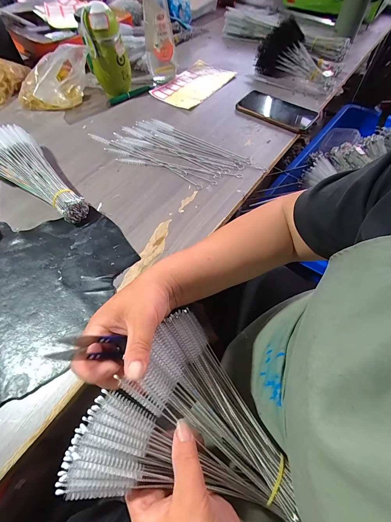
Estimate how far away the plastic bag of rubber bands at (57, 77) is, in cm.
55.3
